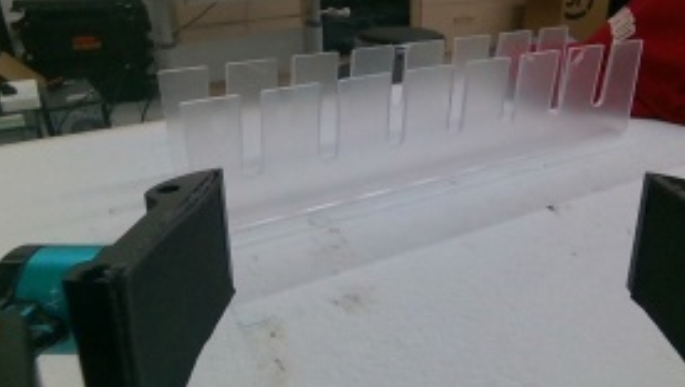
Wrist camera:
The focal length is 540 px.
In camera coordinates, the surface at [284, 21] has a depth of 2.130 meters.
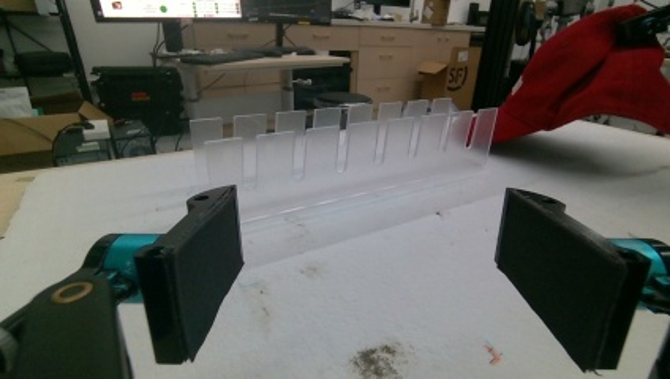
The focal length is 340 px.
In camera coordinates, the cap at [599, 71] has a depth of 0.381 meters.
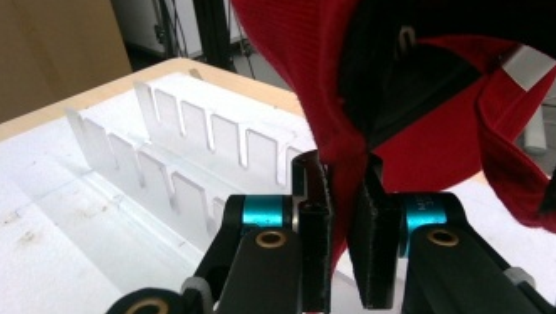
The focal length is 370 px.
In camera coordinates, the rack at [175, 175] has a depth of 0.225 meters.
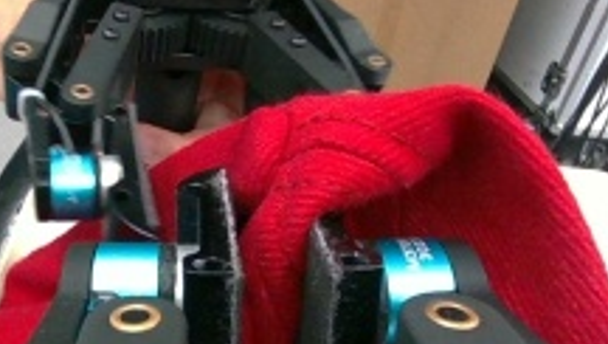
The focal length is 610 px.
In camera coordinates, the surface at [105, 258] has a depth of 0.079 meters.
